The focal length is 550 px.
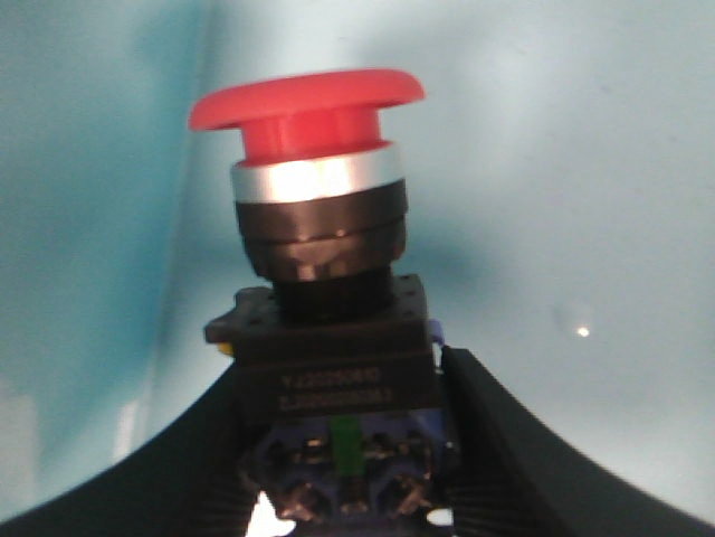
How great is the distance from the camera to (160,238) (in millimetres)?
174

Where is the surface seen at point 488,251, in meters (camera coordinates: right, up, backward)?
(0.039, 0.001, -0.160)

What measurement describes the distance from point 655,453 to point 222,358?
128mm

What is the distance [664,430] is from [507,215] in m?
0.075

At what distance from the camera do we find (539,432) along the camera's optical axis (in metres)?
0.082

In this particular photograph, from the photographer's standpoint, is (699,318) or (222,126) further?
(699,318)

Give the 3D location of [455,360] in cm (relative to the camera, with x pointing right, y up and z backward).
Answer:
(2.0, -2.0, -10.7)

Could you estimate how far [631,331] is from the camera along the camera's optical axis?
158mm

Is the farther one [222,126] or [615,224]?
[615,224]

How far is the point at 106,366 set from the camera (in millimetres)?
177

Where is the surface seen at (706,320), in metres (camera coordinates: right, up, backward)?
(0.099, -0.018, -0.156)

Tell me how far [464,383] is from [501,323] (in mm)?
68

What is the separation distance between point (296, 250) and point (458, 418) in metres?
0.043

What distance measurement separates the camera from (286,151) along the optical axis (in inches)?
3.29

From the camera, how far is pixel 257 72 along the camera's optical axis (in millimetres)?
164

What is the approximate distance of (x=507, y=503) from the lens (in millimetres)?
72

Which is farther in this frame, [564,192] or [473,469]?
[564,192]

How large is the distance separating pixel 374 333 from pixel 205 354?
0.095 metres

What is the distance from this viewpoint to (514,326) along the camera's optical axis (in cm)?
16.1

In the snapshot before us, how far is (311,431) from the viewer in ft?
0.292

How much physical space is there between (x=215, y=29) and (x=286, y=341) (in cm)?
11.8
